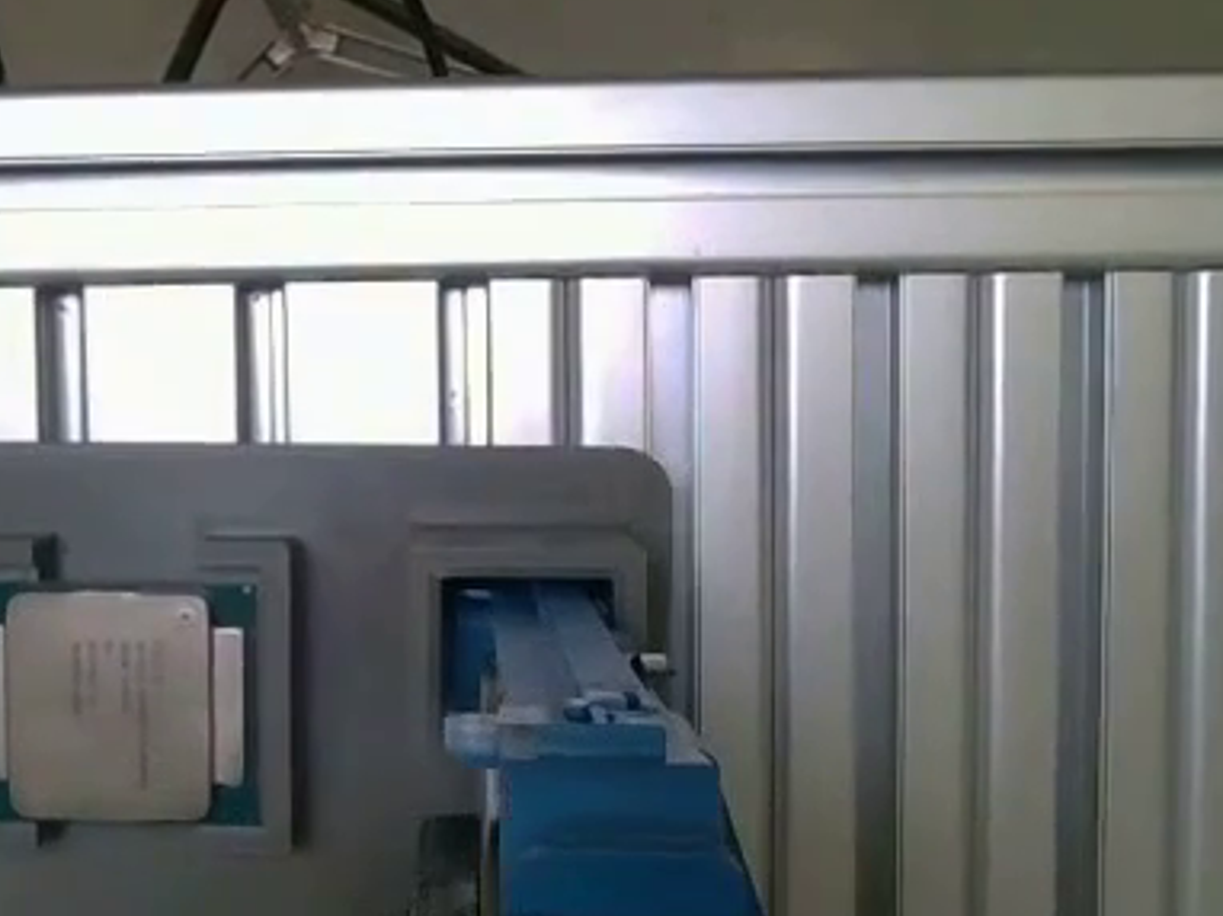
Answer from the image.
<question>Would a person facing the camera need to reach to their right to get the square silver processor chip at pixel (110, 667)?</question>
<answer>yes</answer>
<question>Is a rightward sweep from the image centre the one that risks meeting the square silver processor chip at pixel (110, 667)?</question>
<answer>no</answer>
